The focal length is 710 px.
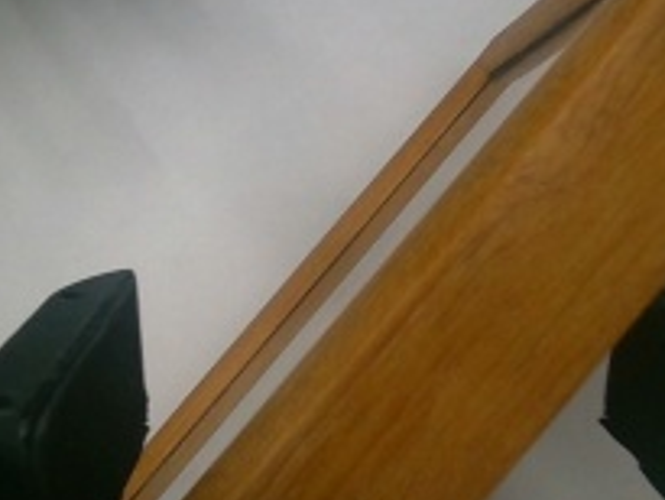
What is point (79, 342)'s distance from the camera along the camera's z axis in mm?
76

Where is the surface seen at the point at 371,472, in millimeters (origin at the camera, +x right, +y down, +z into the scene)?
(4, 20, 65)

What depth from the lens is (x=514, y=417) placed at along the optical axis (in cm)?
6.6

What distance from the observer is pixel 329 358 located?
0.209 ft

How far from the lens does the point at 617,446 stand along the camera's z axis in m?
0.165

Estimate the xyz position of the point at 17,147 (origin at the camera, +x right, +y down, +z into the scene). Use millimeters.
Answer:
(-103, -34, 229)

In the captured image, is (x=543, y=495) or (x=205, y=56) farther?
(x=205, y=56)

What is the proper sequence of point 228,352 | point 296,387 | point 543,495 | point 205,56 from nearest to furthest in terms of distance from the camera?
point 296,387 < point 543,495 < point 228,352 < point 205,56

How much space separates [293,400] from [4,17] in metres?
0.238

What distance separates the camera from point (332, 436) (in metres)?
0.062

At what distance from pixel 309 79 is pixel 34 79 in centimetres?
9.7

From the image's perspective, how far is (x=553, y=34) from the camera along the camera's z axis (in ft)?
0.455

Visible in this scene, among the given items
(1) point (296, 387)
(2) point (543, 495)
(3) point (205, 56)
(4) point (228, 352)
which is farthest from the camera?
(3) point (205, 56)

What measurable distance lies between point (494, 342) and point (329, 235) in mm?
131

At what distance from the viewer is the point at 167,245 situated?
0.678 ft

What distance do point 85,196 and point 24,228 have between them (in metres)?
0.023

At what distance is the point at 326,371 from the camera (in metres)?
0.064

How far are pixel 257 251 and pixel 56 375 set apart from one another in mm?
131

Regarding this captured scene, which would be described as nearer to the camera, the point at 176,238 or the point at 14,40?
the point at 176,238

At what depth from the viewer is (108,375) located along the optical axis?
0.268ft

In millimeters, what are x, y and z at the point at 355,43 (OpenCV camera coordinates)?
(7, -61, 211)

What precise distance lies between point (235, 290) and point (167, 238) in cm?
2.8

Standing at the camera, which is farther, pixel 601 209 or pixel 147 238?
pixel 147 238
